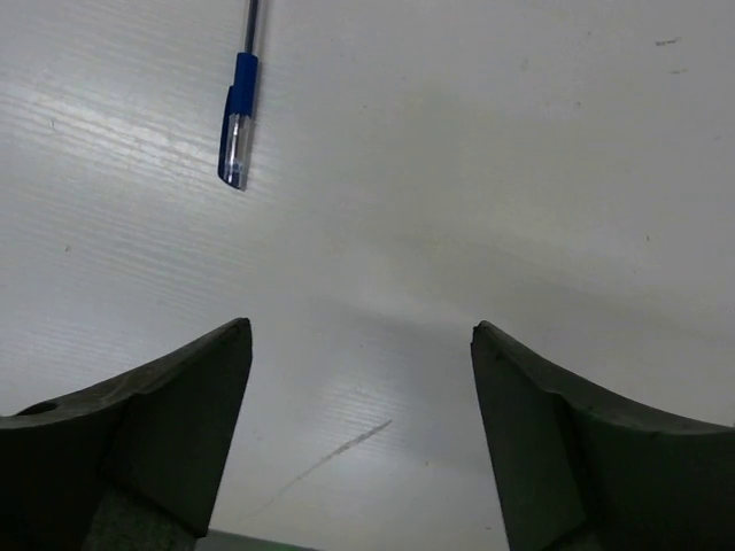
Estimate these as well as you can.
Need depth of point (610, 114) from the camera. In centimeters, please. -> About 24.3 cm.
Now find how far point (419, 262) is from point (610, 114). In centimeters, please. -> The distance is about 13.2 cm.
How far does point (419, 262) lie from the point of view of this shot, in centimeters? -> 24.4 cm, roughly.
